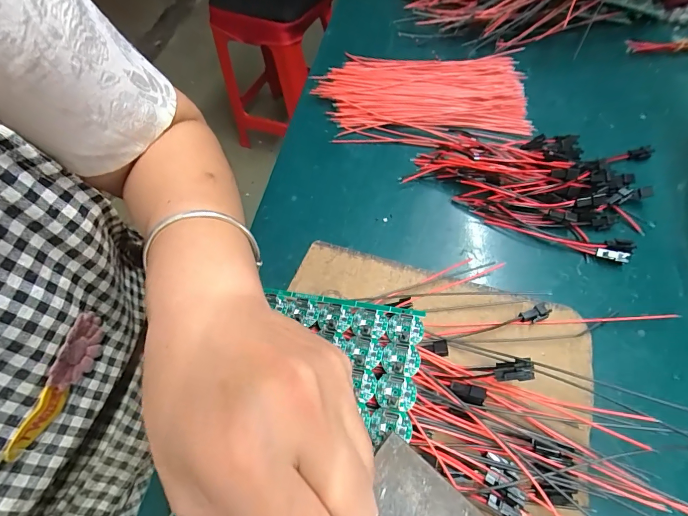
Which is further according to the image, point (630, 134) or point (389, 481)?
point (630, 134)

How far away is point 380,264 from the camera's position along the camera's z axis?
0.860 ft

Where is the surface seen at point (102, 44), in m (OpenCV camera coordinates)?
(-0.142, -0.126, 0.213)

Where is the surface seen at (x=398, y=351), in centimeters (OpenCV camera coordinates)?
(3.2, 5.4, 20.9)

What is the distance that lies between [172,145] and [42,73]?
0.081 metres

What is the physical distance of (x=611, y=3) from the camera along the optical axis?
422 mm

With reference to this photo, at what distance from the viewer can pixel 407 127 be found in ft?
1.108

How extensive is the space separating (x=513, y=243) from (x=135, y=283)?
27.5 cm

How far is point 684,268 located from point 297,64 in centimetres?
110.8

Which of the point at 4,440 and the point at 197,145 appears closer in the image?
the point at 4,440

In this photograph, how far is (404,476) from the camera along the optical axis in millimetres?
157

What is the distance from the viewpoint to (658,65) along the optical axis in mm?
377

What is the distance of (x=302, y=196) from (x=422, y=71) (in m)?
0.193

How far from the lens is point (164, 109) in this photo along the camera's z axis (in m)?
0.259

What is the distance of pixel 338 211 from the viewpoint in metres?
0.297

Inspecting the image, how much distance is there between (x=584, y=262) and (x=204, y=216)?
0.838ft

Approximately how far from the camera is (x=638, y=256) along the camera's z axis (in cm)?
25.4

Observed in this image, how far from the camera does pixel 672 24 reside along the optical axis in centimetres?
42.3

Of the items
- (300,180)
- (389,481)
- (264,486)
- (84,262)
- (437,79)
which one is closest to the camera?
(264,486)

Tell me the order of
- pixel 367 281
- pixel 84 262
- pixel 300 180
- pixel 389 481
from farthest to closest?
pixel 300 180 > pixel 367 281 > pixel 84 262 > pixel 389 481

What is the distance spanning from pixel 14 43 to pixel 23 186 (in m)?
0.071

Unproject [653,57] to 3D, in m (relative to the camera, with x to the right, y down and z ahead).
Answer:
(0.330, -0.214, 0.385)

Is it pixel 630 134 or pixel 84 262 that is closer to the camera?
pixel 84 262
